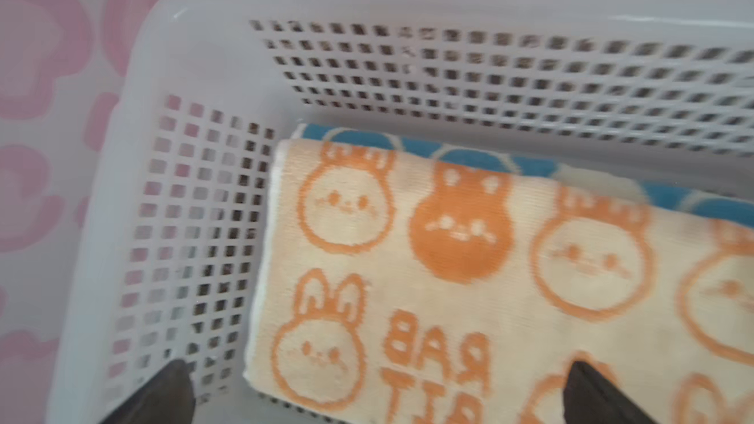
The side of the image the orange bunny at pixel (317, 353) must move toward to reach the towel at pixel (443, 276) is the right.
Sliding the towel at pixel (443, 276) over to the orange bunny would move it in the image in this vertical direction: down.
